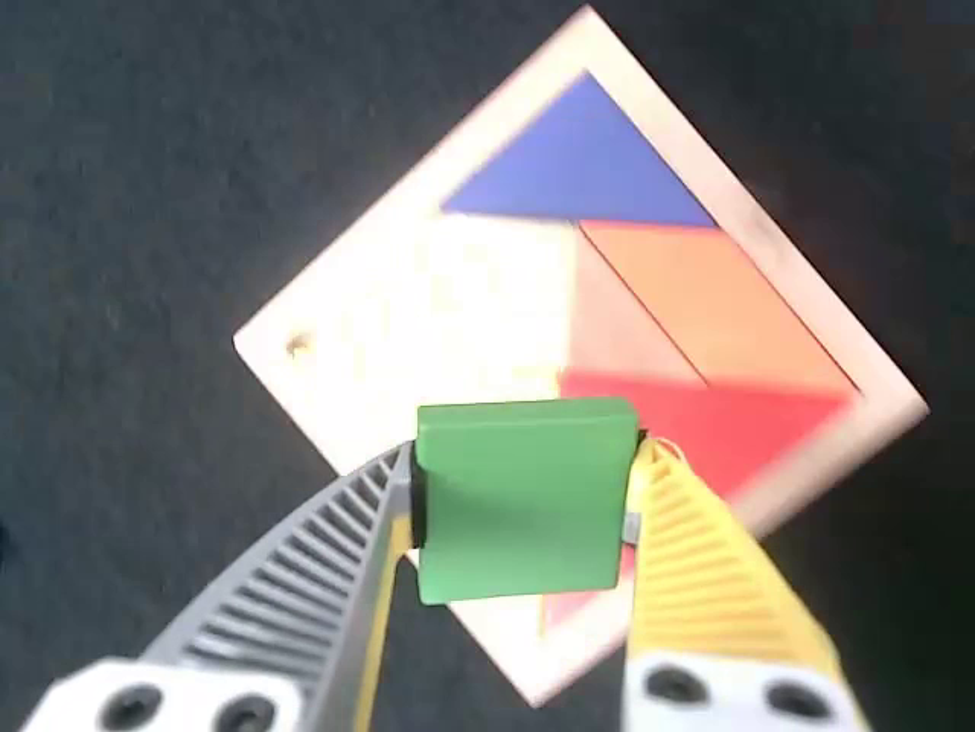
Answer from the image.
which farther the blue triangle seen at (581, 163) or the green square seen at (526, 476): the blue triangle
